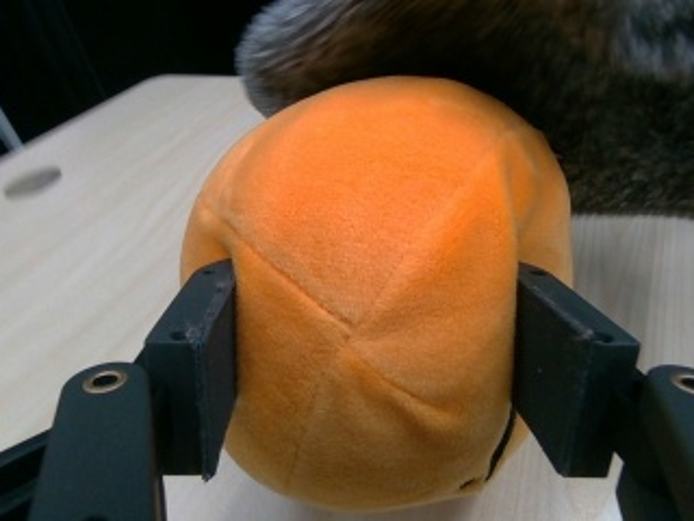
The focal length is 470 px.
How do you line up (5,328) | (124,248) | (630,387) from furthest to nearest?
(124,248)
(5,328)
(630,387)

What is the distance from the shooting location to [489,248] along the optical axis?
82mm

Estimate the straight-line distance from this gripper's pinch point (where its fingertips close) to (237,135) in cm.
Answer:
34.3

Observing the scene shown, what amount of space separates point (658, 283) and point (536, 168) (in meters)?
0.179

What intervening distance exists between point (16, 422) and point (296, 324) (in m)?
0.206

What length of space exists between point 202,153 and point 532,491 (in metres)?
0.349

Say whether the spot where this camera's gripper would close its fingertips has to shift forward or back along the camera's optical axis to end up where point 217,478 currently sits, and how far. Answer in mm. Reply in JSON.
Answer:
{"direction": "forward", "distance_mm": 67}

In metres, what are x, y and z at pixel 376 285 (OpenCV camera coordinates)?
(0.005, 0.004, 0.078)

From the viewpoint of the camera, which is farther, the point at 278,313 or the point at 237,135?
the point at 237,135

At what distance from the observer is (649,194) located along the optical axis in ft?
0.457

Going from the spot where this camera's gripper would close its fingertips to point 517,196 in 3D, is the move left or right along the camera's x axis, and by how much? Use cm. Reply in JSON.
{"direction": "right", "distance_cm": 2.8}

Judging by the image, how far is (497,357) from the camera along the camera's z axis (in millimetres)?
83

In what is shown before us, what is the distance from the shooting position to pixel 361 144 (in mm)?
86

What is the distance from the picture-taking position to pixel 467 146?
0.281 ft

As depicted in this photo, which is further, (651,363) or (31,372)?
(31,372)

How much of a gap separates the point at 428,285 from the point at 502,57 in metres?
0.072

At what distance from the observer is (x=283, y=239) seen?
0.083m

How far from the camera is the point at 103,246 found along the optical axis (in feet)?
1.023

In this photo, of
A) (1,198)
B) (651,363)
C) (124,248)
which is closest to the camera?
(651,363)

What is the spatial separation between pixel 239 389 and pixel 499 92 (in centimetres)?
10.0

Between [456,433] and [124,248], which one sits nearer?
[456,433]

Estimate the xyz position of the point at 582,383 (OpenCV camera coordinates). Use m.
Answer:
(0.034, 0.018, 0.069)

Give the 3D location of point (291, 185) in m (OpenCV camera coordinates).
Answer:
(-0.010, -0.014, 0.085)

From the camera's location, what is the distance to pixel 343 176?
84 mm

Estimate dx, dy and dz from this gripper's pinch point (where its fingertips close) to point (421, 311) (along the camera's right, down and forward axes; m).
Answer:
(0.008, 0.001, -0.036)

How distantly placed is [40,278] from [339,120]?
0.940 feet

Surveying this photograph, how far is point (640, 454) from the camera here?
65mm
